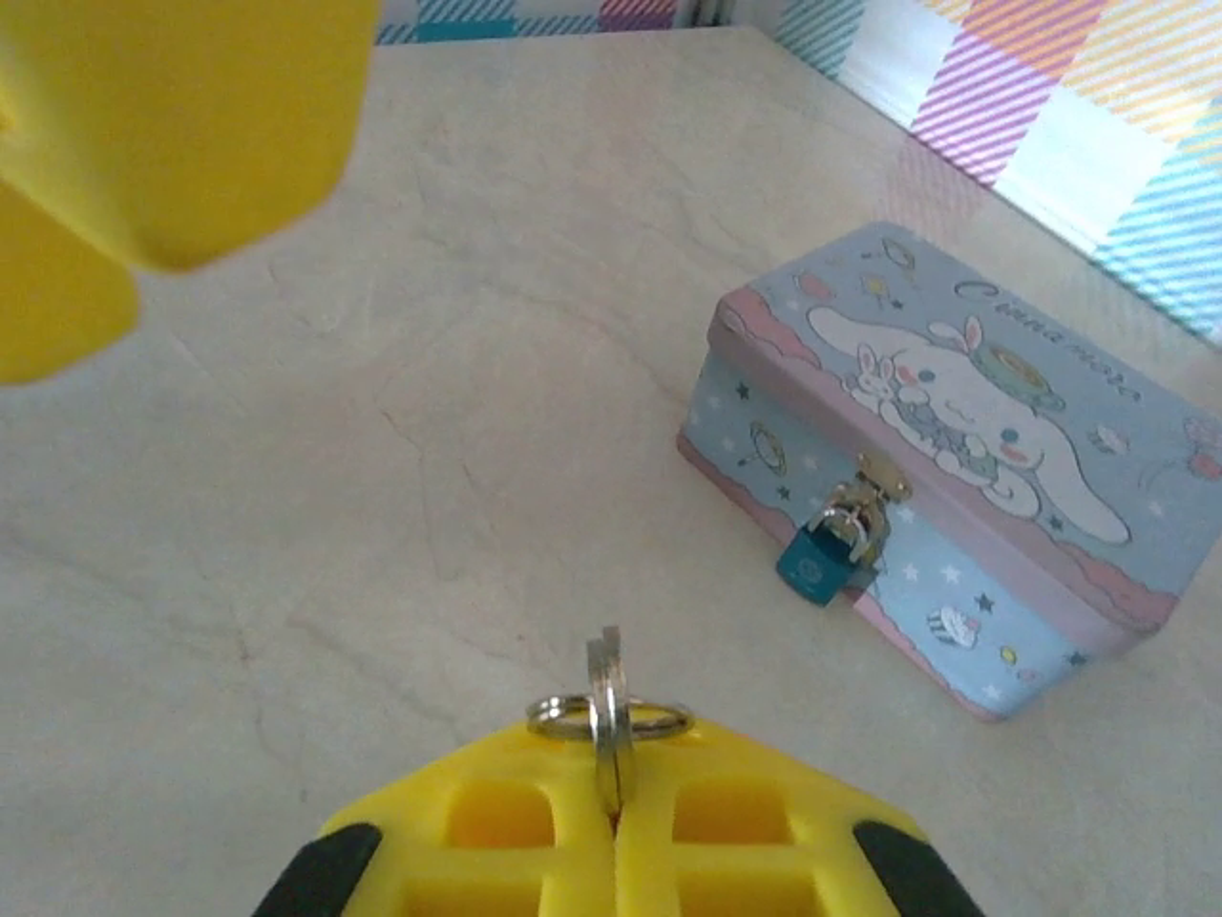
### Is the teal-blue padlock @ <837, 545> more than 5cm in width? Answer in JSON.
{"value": false}

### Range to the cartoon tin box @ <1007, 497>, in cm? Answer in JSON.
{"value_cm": 23.8}

